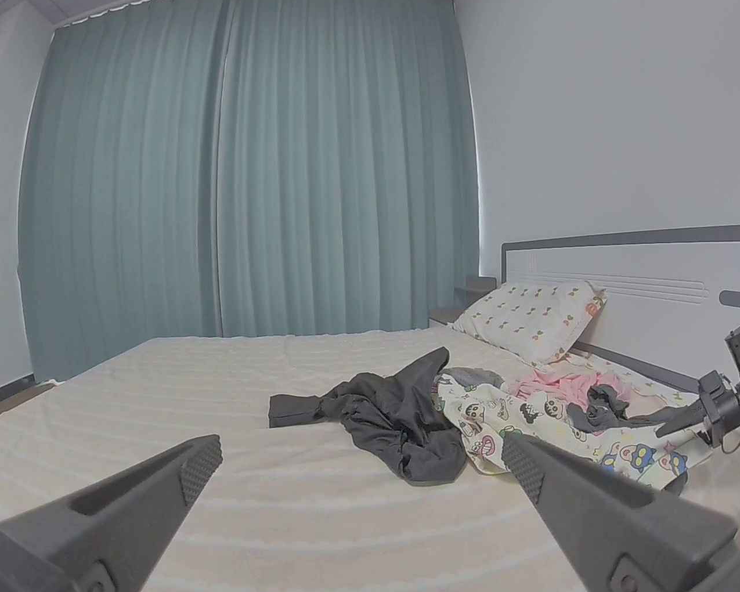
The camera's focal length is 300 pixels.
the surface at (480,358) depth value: 1.046 meters.
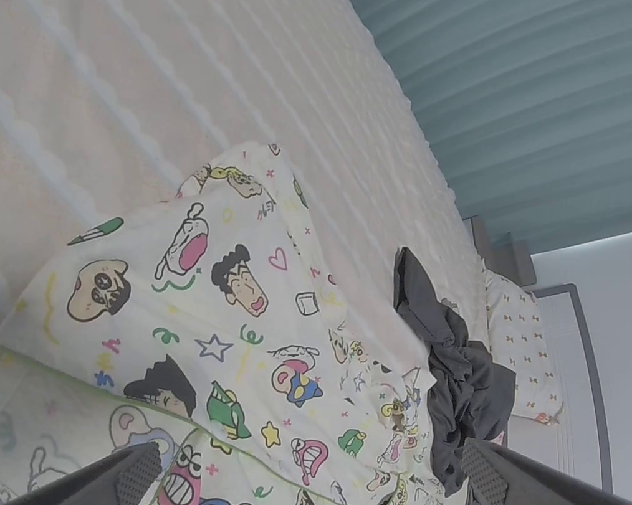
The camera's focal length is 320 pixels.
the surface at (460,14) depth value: 1.043 meters.
